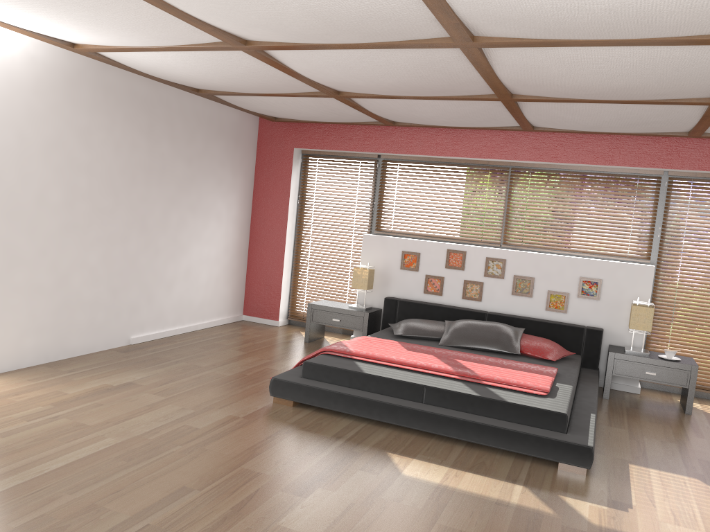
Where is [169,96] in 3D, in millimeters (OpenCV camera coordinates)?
(-1752, -1601, 5807)

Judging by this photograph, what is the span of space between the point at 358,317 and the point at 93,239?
8.57ft

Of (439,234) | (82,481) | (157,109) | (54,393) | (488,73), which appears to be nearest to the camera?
(82,481)

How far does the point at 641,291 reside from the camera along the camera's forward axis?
224 inches

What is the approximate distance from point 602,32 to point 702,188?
11.8ft

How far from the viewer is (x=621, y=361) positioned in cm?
538

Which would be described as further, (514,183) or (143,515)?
(514,183)

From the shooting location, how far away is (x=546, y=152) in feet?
19.9

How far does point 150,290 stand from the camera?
19.3 feet

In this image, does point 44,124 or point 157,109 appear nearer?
point 44,124

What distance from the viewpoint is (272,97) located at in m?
5.43

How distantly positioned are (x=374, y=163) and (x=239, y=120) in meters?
1.60

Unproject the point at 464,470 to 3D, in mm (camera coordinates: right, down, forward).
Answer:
(636, 1181, 3556)

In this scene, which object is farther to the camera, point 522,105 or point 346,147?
point 346,147

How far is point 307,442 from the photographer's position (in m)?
3.74

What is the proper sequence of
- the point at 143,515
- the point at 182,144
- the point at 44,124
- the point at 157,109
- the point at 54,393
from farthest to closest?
the point at 182,144
the point at 157,109
the point at 44,124
the point at 54,393
the point at 143,515

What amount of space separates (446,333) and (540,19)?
11.2 ft

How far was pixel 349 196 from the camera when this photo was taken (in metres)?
7.06

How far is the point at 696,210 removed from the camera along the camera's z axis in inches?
226

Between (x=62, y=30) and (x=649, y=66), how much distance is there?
3366mm

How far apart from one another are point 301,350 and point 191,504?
335 cm

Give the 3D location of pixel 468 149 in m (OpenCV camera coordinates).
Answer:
(1.17, -1.21, 6.35)

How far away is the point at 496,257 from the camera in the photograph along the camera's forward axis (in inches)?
244
